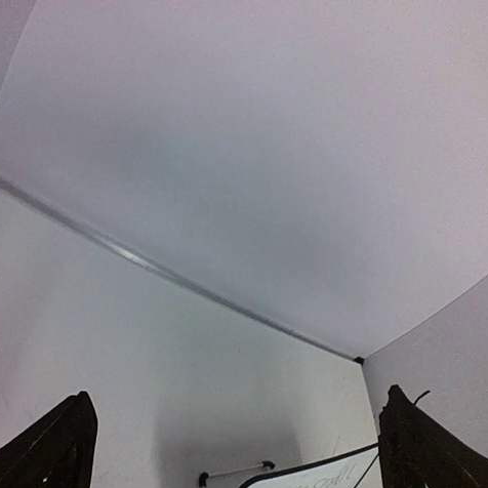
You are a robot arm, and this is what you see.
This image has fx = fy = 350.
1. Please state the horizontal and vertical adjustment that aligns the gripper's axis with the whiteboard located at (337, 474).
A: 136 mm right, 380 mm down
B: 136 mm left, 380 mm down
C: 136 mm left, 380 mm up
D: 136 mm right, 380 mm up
A
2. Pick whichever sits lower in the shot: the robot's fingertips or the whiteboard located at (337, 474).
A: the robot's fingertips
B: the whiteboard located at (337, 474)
B
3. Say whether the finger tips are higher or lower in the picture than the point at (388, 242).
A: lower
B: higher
A
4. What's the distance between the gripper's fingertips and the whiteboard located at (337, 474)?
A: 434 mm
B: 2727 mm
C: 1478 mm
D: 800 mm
A
